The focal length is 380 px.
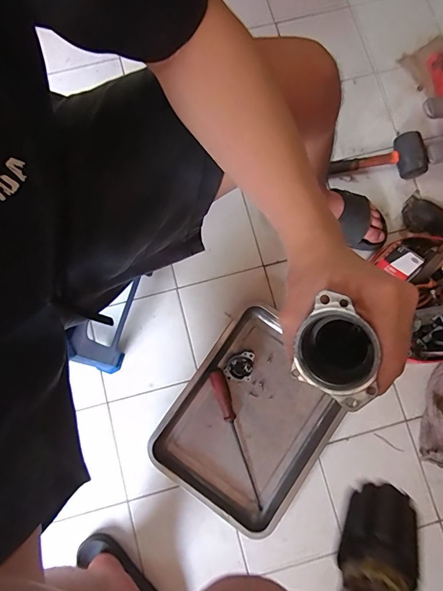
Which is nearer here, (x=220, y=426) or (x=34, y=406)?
(x=34, y=406)

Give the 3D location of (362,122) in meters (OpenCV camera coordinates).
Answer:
(0.336, -0.413, 0.915)

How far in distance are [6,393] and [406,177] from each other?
2.851 feet

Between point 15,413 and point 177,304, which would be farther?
point 177,304

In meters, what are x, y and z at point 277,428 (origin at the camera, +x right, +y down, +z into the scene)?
(0.114, 0.272, 0.783)

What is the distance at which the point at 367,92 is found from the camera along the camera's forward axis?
3.027 ft

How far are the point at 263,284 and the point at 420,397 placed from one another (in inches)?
15.65

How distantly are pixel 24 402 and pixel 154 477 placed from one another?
1.352ft

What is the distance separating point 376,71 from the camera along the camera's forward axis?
0.94 meters

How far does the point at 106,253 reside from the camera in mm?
475

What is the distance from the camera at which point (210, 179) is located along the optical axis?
0.43 metres

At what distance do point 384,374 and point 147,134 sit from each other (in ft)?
1.13

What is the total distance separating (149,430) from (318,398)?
1.145 feet

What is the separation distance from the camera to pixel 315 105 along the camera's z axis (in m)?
0.37

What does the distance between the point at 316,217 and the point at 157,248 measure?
27.7cm

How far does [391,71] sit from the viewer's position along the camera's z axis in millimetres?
947

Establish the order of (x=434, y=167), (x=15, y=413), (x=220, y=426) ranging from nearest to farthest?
(x=15, y=413) < (x=220, y=426) < (x=434, y=167)

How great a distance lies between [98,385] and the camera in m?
0.81

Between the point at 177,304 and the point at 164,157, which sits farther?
the point at 177,304

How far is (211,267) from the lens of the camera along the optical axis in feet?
2.78

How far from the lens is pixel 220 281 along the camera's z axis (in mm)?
843

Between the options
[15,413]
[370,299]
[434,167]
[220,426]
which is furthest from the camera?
[434,167]

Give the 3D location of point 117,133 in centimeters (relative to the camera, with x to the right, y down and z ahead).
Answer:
(-11.7, -18.2, 43.0)
